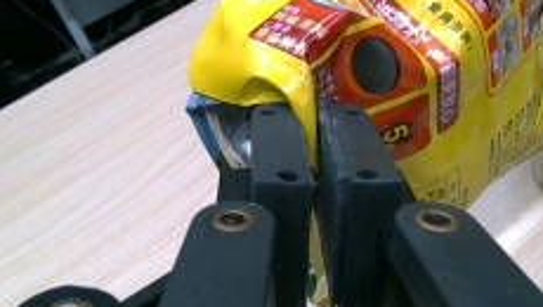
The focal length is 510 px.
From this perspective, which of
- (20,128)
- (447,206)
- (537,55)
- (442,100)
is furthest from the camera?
(20,128)

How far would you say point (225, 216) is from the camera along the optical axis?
7.5 centimetres

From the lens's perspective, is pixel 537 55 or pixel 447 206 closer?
pixel 447 206

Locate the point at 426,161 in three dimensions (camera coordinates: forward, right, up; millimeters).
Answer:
(131, 39, -2)

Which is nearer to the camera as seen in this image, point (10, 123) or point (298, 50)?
point (298, 50)

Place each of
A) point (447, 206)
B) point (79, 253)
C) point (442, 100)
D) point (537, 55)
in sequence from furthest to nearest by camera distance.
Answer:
point (79, 253)
point (537, 55)
point (442, 100)
point (447, 206)

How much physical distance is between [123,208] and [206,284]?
314 millimetres

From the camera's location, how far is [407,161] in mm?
129

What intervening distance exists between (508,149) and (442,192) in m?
0.037

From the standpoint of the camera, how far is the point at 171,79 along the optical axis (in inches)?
18.80

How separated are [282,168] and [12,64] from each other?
2161mm

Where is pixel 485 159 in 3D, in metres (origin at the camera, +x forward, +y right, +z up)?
(0.155, 0.064, -0.002)

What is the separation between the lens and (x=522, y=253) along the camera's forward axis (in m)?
0.247

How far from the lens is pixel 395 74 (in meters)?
0.117

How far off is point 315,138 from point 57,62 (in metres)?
2.055

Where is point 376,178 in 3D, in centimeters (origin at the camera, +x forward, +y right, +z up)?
(8.0, 1.6, -0.4)

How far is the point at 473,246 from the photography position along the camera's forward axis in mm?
67

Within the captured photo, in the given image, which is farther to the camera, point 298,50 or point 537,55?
point 537,55

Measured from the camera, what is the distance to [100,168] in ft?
1.322

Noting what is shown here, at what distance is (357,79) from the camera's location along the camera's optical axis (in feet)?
0.391

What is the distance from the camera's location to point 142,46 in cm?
54.9

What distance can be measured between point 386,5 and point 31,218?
1.127 ft

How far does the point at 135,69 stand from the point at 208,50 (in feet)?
1.341
